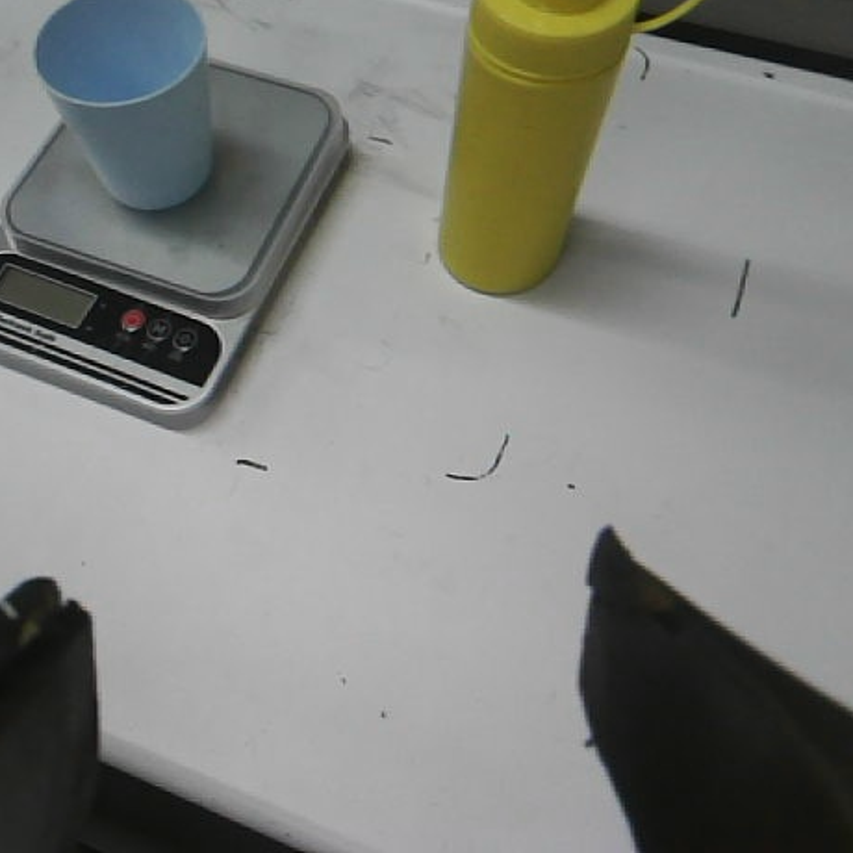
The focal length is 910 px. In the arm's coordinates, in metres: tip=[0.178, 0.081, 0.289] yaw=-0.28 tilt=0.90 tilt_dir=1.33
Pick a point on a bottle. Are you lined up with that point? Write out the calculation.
Bottle: pixel (551, 23)
Going straight down, the gripper lands at: (381, 840)
Offset right in the picture: about 0.077 m
Offset up in the picture: about 0.248 m
Picture right, in the arm's axes = (cos(yaw), sin(yaw)) = (cos(-0.28), sin(-0.28)) = (0.961, -0.276)
Picture up, in the arm's axes = (-sin(yaw), cos(yaw)) = (0.276, 0.961)
Move = offset right * picture right + offset up * picture up = 0.077 * (0.961, -0.276) + 0.248 * (0.276, 0.961) = (0.142, 0.217) m
Target = tip + move = (0.178, 0.081) + (0.142, 0.217) = (0.320, 0.298) m
Length of the move = sqrt(0.142^2 + 0.217^2) = 0.259 m
Lined up (within 0.02 m)? 0.259 >= 0.02, so no
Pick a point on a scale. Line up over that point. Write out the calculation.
Scale: pixel (127, 306)
Going straight down, the gripper lands at: (381, 840)
Offset right in the picture: about -0.112 m
Offset up in the picture: about 0.235 m
Picture right, in the arm's axes = (cos(yaw), sin(yaw)) = (cos(-0.28), sin(-0.28)) = (0.961, -0.276)
Picture up, in the arm's axes = (-sin(yaw), cos(yaw)) = (0.276, 0.961)
Move = offset right * picture right + offset up * picture up = -0.112 * (0.961, -0.276) + 0.235 * (0.276, 0.961) = (-0.043, 0.257) m
Target = tip + move = (0.178, 0.081) + (-0.043, 0.257) = (0.135, 0.338) m
Length of the move = sqrt((-0.043)^2 + 0.257^2) = 0.261 m
Lined up before the move (within 0.02 m)? 0.261 >= 0.02, so no
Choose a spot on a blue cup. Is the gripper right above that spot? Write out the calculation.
Blue cup: pixel (123, 50)
Going straight down, the gripper lands at: (381, 840)
Offset right in the picture: about -0.103 m
Offset up in the picture: about 0.328 m
Picture right, in the arm's axes = (cos(yaw), sin(yaw)) = (cos(-0.28), sin(-0.28)) = (0.961, -0.276)
Picture up, in the arm's axes = (-sin(yaw), cos(yaw)) = (0.276, 0.961)
Move = offset right * picture right + offset up * picture up = -0.103 * (0.961, -0.276) + 0.328 * (0.276, 0.961) = (-0.008, 0.344) m
Target = tip + move = (0.178, 0.081) + (-0.008, 0.344) = (0.170, 0.425) m
Length of the move = sqrt((-0.008)^2 + 0.344^2) = 0.344 m
Lined up (within 0.02 m)? 0.344 >= 0.02, so no
